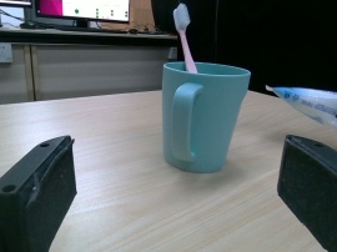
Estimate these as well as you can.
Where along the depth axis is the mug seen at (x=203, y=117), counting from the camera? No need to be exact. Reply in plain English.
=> The photo places the mug seen at (x=203, y=117) at a depth of 25 cm.
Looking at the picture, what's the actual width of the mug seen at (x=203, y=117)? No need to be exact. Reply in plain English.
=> In reality, the mug seen at (x=203, y=117) is 7 cm wide.
